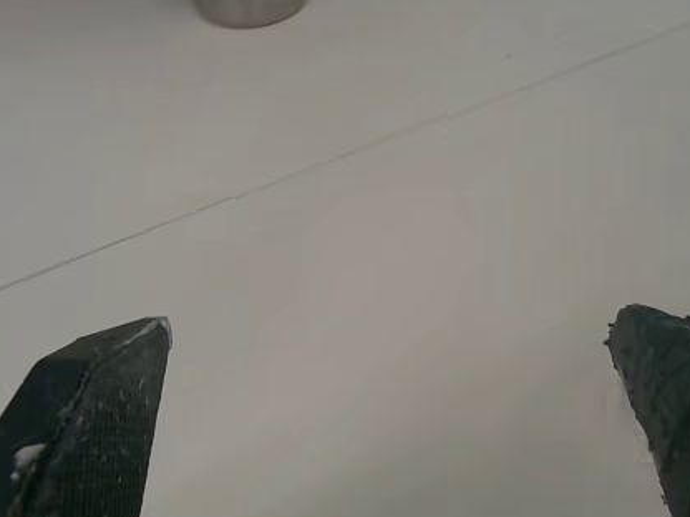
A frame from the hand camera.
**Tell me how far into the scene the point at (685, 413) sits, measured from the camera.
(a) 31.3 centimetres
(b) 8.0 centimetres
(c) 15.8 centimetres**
b

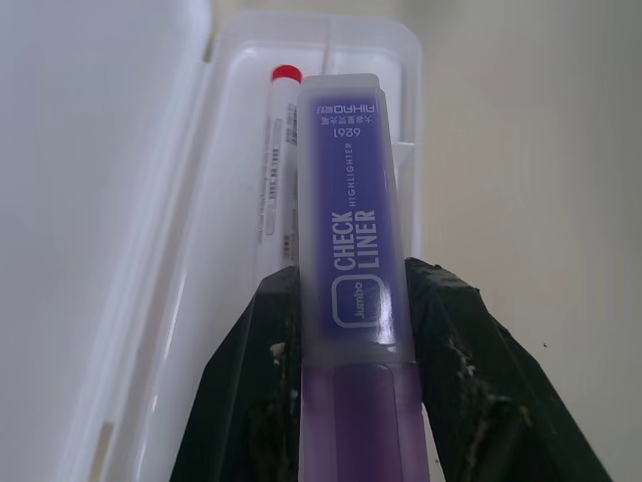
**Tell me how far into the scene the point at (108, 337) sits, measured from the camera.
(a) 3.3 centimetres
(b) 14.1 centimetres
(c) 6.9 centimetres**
b

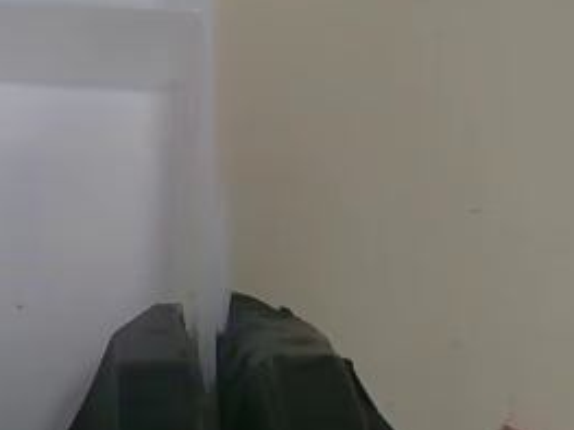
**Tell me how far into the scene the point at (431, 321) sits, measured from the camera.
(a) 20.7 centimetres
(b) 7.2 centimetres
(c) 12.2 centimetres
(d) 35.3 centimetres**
c

